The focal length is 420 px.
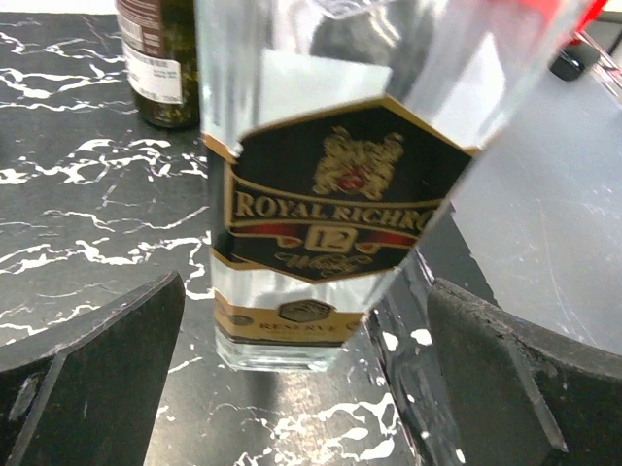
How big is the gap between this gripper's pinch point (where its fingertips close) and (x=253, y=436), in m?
0.178

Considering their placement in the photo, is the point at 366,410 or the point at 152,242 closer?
the point at 366,410

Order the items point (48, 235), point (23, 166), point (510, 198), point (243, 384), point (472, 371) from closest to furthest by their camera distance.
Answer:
point (472, 371), point (243, 384), point (48, 235), point (23, 166), point (510, 198)

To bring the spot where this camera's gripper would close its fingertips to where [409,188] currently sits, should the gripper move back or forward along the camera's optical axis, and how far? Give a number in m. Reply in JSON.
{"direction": "back", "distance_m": 0.042}

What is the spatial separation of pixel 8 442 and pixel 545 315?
413 mm

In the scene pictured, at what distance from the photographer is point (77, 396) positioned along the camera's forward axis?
0.272 feet

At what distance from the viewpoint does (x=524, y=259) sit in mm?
413

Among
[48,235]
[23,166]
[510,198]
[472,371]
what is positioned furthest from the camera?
[510,198]

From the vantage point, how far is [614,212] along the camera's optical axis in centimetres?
48.2

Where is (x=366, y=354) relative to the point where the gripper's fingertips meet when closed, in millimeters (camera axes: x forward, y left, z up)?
(177, -46, -76)

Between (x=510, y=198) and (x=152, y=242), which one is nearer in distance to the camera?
(x=152, y=242)

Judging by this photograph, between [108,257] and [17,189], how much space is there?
0.336 ft

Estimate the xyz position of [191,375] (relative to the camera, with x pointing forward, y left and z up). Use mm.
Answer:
(292, 83, -100)

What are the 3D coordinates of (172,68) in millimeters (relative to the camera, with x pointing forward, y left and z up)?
(357, 118, 140)

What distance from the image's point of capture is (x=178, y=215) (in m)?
0.363

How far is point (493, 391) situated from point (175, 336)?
99mm

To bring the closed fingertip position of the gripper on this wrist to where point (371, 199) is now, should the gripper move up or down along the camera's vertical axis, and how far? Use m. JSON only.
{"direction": "up", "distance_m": 0.028}

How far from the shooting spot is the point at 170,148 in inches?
15.88

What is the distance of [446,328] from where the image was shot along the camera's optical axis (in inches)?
5.13

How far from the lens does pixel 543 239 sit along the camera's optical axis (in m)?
0.434

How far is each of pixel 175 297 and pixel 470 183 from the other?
1.290ft

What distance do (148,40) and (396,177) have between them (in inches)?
12.13

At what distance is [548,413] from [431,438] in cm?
25.9

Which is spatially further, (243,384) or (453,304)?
(243,384)

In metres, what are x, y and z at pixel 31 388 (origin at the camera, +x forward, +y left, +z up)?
(0.069, 0.047, -0.026)

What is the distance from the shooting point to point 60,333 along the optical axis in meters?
0.094

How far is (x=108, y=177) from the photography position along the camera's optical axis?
1.215 feet
